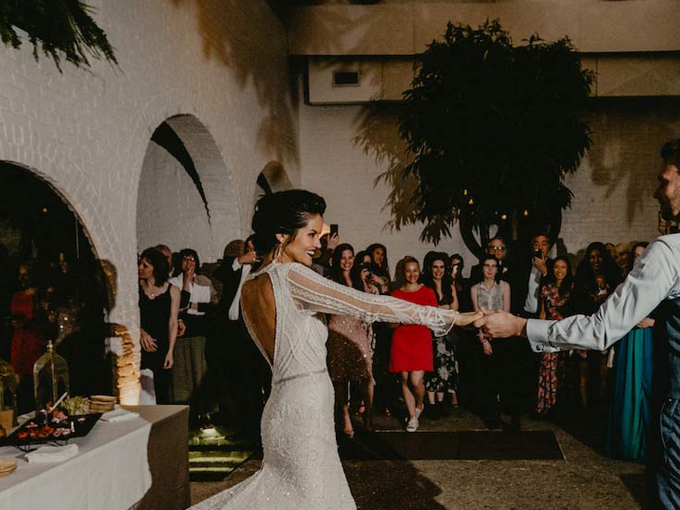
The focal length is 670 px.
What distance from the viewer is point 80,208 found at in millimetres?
4698

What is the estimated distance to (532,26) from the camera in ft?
28.3

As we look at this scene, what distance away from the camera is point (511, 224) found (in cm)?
773

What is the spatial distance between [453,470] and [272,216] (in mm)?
2878

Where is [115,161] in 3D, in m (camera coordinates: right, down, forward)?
(-1.48, -0.61, 5.12)

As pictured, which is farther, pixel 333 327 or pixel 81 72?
pixel 333 327

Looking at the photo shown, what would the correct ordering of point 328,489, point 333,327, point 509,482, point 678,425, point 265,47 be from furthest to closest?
point 265,47, point 333,327, point 509,482, point 328,489, point 678,425

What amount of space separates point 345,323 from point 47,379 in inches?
108

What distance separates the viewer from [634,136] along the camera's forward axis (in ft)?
28.6

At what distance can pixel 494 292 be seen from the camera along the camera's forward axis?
6.25m

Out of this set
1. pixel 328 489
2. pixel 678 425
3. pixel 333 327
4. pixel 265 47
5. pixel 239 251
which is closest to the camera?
pixel 678 425

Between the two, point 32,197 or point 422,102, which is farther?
point 422,102

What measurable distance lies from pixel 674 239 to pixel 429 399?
5404mm

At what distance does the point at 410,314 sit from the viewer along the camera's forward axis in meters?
2.41

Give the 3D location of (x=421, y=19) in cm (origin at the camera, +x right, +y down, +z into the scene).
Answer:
(112, -302, 897)

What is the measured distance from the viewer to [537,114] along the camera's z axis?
7.33 metres

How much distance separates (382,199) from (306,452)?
7.27 meters

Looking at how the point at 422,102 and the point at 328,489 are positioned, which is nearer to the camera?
the point at 328,489

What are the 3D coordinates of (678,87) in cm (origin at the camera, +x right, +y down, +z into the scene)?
(442, -221, 833)

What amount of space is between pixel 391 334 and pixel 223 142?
8.25 ft

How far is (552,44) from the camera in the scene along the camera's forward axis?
8106 mm

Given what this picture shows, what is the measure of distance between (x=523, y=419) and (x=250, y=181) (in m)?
3.95

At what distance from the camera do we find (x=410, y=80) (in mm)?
9085
